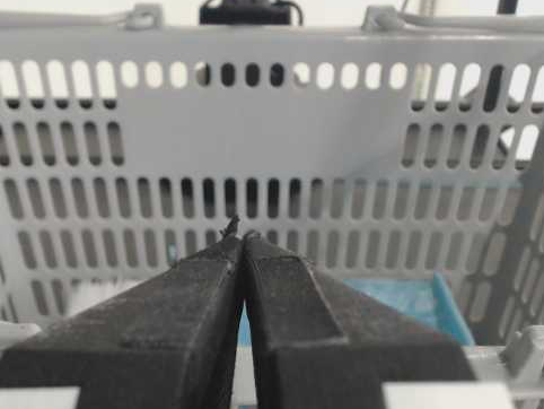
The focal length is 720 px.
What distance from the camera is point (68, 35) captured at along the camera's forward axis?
1.224 feet

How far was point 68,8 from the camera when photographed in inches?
40.28

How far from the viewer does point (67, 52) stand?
0.378 m

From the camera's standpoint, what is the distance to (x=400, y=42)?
1.246 feet
